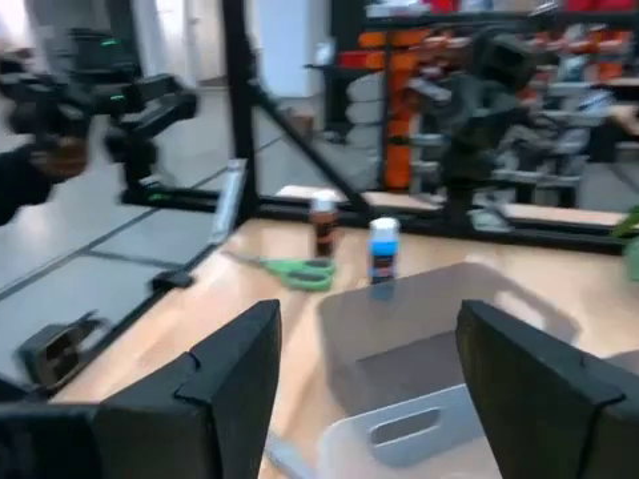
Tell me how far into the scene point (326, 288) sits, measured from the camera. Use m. 0.568 m.
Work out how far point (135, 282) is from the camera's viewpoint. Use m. 2.220 m.
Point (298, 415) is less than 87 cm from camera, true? Yes.
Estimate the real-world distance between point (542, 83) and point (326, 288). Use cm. 191.1 cm.
